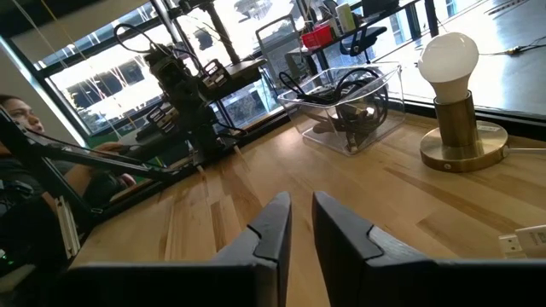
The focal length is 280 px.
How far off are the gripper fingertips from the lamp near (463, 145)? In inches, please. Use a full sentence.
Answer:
The distance from the fingertips to the lamp near (463, 145) is 12.5in.
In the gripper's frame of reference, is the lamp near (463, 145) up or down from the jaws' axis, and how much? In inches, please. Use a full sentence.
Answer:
For the arm to point straight at the lamp near (463, 145), its up/down shift in gripper coordinates is 2.1in down.
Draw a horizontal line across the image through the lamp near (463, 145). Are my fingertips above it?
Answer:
No.
